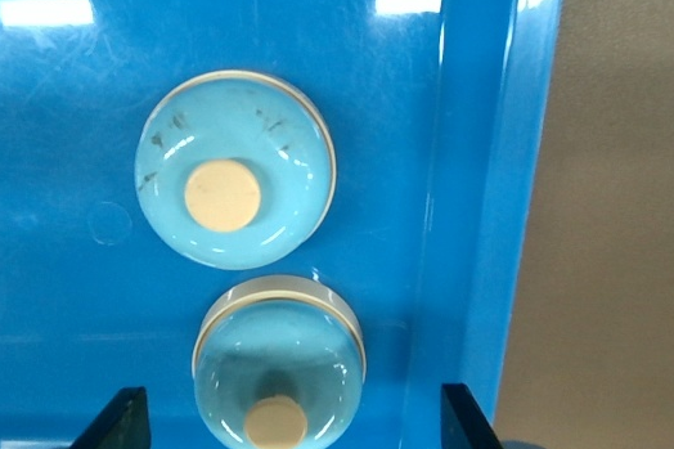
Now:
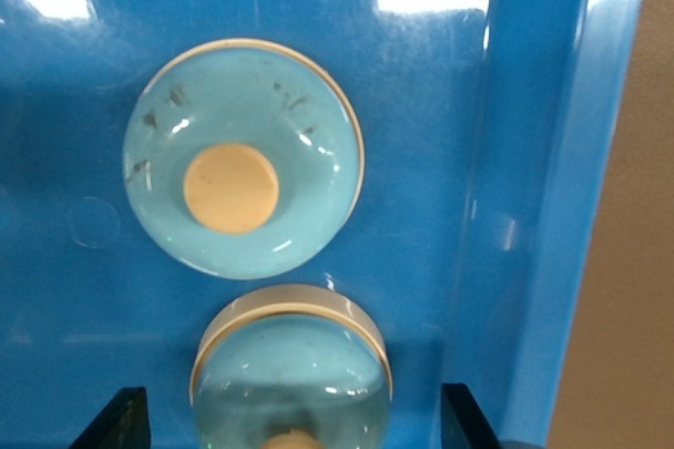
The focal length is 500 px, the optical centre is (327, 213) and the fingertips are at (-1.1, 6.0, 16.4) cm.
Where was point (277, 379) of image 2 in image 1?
[264, 354]
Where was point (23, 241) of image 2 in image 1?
[49, 240]
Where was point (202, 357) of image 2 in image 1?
[202, 337]
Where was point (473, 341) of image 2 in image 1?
[435, 323]
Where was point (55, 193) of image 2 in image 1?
[76, 199]
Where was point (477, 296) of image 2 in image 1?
[437, 284]
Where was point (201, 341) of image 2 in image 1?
[202, 323]
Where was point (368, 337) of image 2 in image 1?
[345, 321]
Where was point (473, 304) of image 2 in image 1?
[434, 291]
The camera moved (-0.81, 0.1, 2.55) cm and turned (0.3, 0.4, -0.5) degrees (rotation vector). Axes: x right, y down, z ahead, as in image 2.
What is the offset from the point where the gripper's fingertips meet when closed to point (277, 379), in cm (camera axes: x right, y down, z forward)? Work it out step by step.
In image 1: (264, 354)
Lens distortion: small
Corrected for the turn = (264, 354) rotated by (-0.3, -0.4, 0.5) degrees = (259, 356)
Shift in y = 356 - 379 = -23 px
Pixels from centre = 356 - 213 = 143 px
Depth = (focal length * move down - pixels from centre * move ahead) / shift = (500 * 0.1 - 143 * 2.55) / (-23) = (50 - 364.65) / (-23) = -314.65 / (-23) = 13.7 cm
Right of the camera = (x - centre x) * depth / focal length = (277 - 327) * 13.7 / 500 = -1.4 cm
Down from the camera = (y - centre y) * depth / focal length = (379 - 213) * 13.7 / 500 = 4.5 cm
Offset = (right, down, depth) - fingertips = (-1.4, 4.5, 13.7) - (-1.1, 6.0, 16.4) = (-0.3, -1.5, -2.7) cm
Between the fingers? maybe
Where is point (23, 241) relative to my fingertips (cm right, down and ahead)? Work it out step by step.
In image 1: (49, 240)
Lens distortion: small
Corrected for the turn = (49, 240) rotated by (-0.3, -0.4, 0.5) degrees = (44, 240)
Shift in x = 44 - 23 = 21 px
Pixels from centre = 44 - 327 = -283 px
Depth = (focal length * move right - pixels from centre * move ahead) / shift = (500 * (-0.81) - (-283) * 2.55) / 21 = (-405 - (-721.65)) / 21 = 316.65 / 21 = 15.1 cm
Right of the camera = (x - centre x) * depth / focal length = (23 - 327) * 15.1 / 500 = -9.2 cm
Down from the camera = (y - centre y) * depth / focal length = (241 - 213) * 15.1 / 500 = 0.8 cm
Offset = (right, down, depth) - fingertips = (-9.2, 0.8, 15.1) - (-1.1, 6.0, 16.4) = (-8.1, -5.2, -1.3) cm
Between the fingers? no
